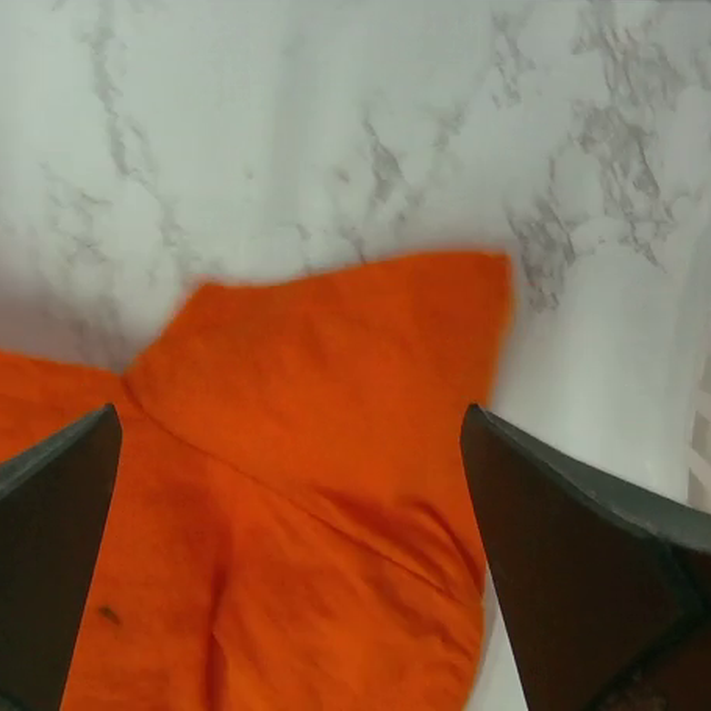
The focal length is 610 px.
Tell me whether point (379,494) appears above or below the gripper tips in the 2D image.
below
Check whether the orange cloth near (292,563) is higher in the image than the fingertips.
no
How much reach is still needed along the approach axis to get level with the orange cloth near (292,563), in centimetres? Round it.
3 cm
